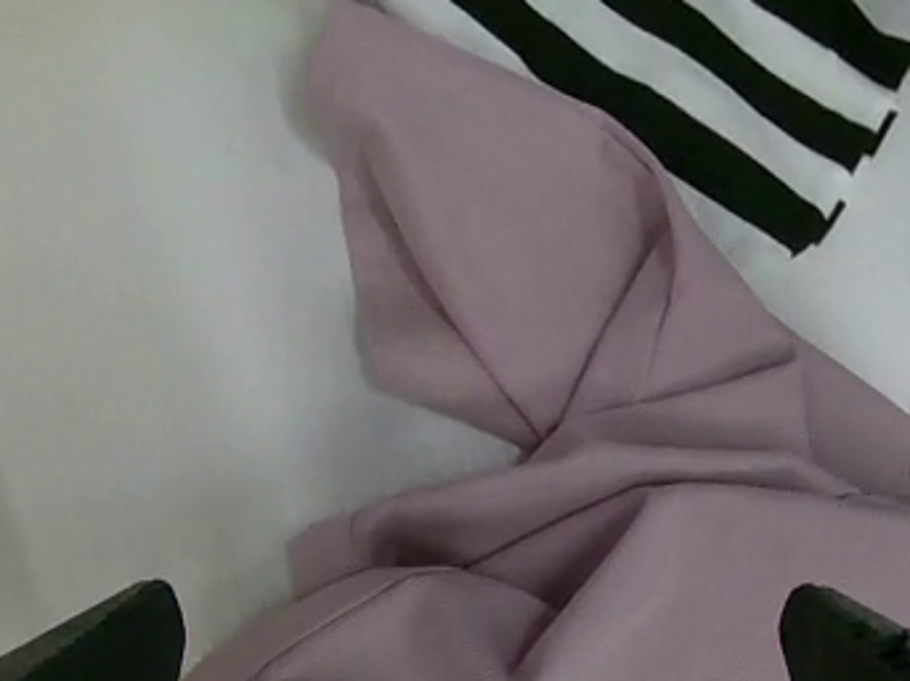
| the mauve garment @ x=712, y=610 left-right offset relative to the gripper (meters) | 0.063 to the right |
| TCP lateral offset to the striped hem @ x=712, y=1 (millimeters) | 73 to the right |
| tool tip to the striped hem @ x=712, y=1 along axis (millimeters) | 277 |
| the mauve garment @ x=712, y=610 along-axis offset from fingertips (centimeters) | 8.8 |
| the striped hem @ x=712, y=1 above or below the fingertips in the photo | above |
